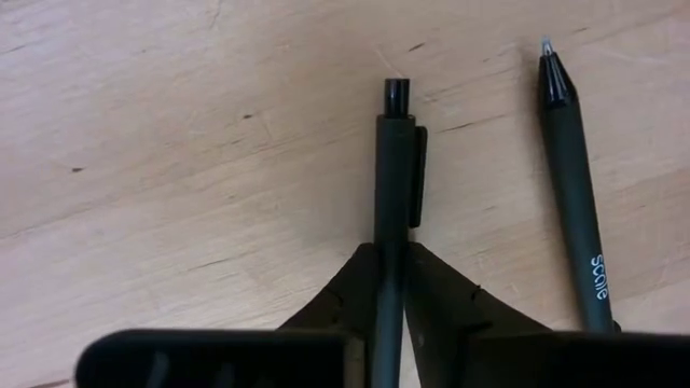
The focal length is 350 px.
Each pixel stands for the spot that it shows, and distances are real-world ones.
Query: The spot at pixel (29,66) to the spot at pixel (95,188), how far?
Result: around 3.1cm
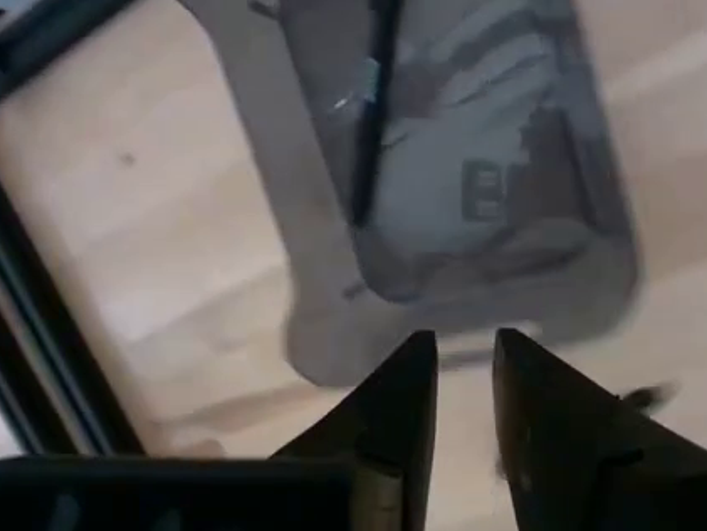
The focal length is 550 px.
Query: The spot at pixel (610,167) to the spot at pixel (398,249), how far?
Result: around 11.0cm
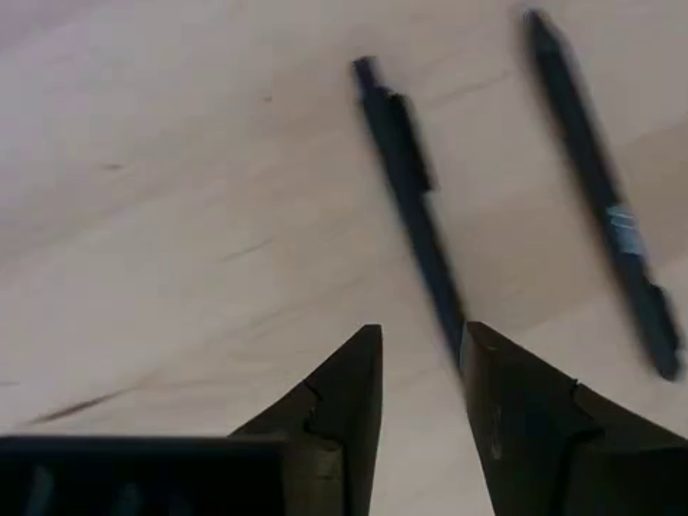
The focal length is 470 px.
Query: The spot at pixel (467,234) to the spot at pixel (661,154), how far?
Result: around 7.2cm
